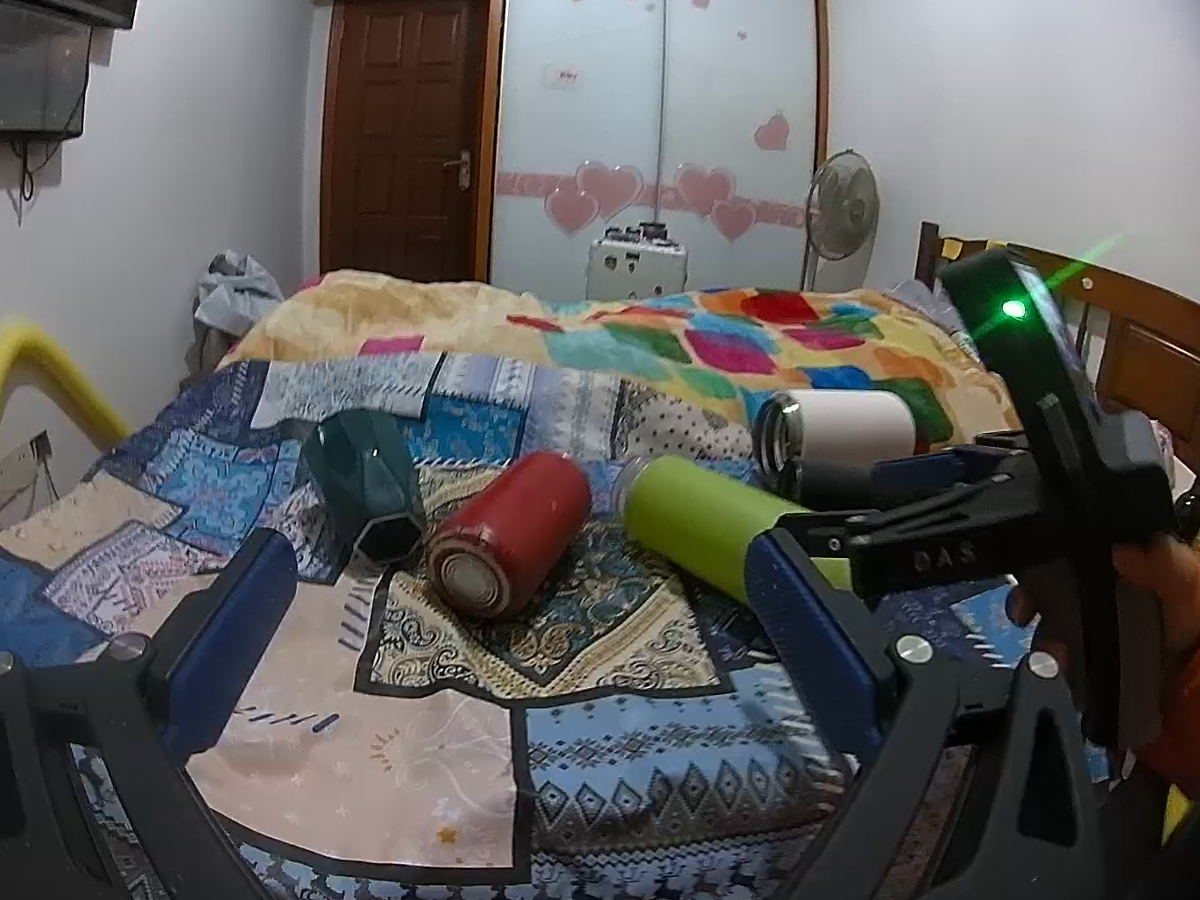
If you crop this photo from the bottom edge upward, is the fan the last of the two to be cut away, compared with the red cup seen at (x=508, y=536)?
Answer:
Yes
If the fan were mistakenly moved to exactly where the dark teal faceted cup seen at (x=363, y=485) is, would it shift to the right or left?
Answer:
Left
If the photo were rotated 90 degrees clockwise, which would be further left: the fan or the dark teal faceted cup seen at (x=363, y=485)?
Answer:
The dark teal faceted cup
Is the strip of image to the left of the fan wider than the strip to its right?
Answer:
Yes
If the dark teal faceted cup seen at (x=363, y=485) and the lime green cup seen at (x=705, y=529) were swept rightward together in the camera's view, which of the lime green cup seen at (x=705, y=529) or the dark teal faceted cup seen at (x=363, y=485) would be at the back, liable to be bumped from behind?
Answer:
The dark teal faceted cup
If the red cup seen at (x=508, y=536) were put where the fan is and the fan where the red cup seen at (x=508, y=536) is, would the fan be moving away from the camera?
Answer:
No
